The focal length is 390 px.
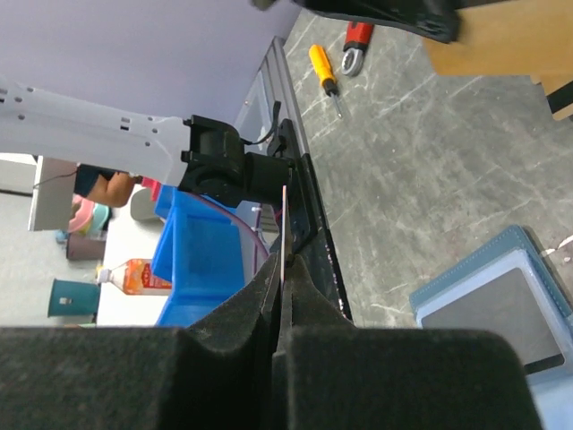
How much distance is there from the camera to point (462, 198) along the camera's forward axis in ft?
0.90

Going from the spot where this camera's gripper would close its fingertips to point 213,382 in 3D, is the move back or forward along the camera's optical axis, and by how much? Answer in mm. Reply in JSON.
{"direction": "back", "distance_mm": 103}

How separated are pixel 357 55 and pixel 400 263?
0.753 ft

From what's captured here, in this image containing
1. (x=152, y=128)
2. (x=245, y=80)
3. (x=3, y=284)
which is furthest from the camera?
(x=3, y=284)

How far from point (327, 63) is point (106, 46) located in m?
0.39

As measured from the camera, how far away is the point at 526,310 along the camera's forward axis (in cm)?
20.7

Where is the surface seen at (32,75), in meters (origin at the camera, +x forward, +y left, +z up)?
(0.667, 0.430, 0.236)

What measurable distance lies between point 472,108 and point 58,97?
373 mm

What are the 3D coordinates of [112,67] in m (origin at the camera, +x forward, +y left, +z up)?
(0.670, 0.297, 0.252)

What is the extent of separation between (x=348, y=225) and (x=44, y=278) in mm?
2896

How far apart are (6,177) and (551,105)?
336.1cm

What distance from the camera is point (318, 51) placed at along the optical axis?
48.8cm

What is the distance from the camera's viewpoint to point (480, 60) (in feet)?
0.60

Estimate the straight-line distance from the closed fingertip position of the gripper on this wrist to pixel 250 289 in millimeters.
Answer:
46

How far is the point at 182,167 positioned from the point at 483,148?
0.969 feet

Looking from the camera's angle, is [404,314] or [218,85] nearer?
[404,314]

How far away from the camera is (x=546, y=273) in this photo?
0.21 m

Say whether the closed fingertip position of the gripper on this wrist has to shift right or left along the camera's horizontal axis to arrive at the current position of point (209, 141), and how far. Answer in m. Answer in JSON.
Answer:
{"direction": "left", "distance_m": 0.086}

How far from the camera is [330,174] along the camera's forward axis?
1.450ft

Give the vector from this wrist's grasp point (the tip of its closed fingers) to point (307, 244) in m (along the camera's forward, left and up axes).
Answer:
(0.311, -0.026, -0.016)

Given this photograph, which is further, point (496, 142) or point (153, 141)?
point (153, 141)

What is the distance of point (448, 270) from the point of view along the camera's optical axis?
270mm

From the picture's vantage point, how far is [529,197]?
229 mm

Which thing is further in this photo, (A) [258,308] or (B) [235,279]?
(B) [235,279]

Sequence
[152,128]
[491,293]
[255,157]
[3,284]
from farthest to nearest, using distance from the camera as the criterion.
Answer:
[3,284]
[255,157]
[152,128]
[491,293]

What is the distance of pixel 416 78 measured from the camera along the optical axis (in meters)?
0.34

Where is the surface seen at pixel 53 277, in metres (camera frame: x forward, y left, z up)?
(2.717, 1.603, -0.428)
